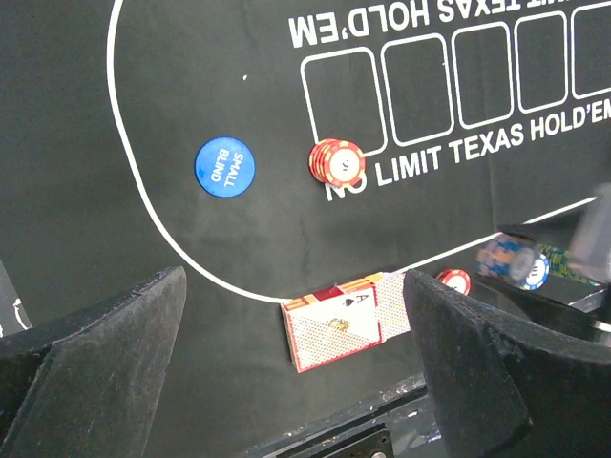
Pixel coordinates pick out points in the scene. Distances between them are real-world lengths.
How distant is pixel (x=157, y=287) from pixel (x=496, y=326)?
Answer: 9.9cm
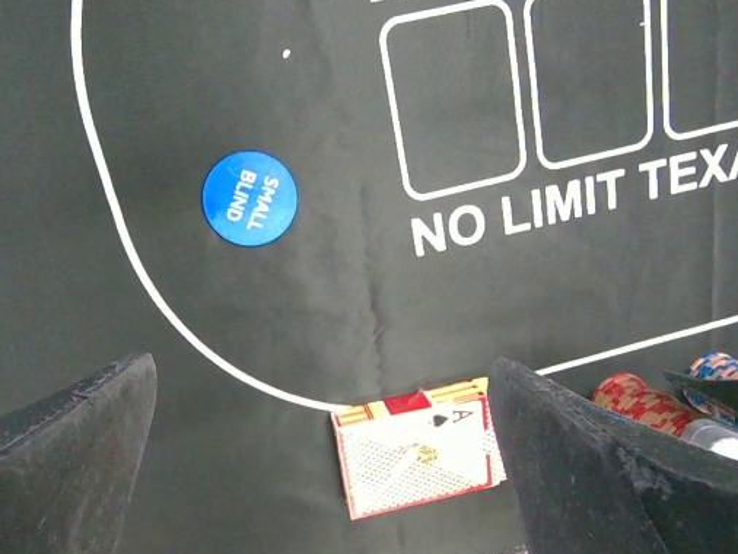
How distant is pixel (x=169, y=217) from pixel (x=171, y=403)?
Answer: 10.7cm
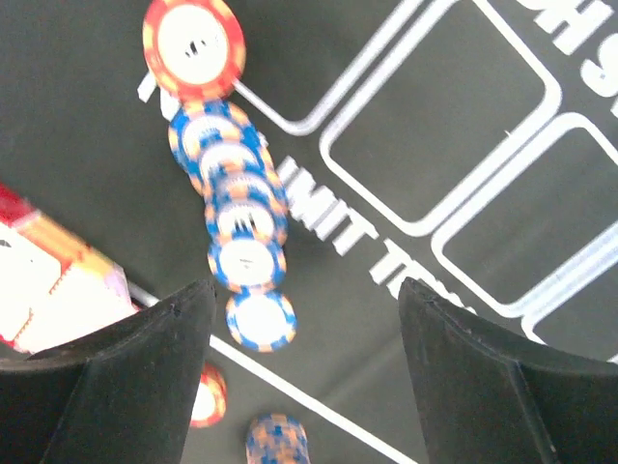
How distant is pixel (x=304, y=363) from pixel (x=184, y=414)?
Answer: 12.8cm
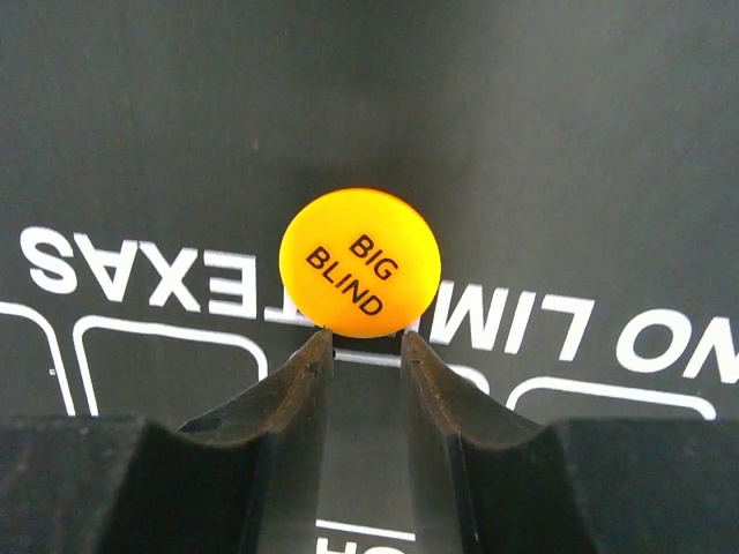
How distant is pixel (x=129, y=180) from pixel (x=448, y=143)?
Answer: 9.4cm
